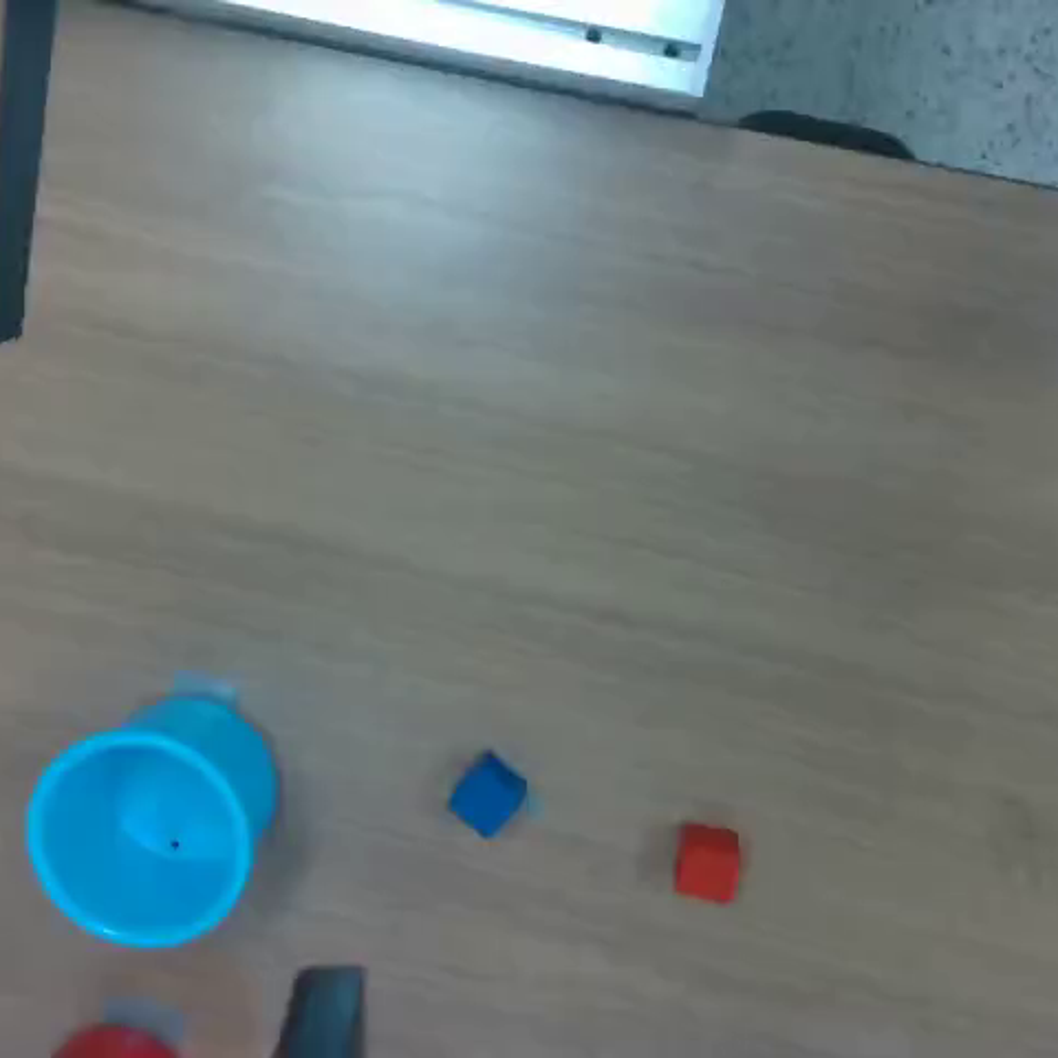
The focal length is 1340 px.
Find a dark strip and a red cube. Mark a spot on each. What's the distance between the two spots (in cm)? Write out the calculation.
Dark strip: pixel (12, 177), depth ≈ 60.5 cm
Red cube: pixel (710, 862), depth ≈ 60.2 cm
Difference in the image plane ≈ 43.6 cm
Depth difference = 60.5 − 60.2 = 0.3 cm
Straight-line distance = √(difference in the image plane² + depth difference²) = √(43.6² + 0.3²) = 43.6 cm
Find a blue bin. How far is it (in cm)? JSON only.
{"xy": [148, 821], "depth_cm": 65.3}
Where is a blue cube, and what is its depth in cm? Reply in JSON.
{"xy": [486, 794], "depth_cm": 61.0}
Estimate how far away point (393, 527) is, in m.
0.616
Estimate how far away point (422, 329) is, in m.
0.595
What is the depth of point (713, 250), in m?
0.573
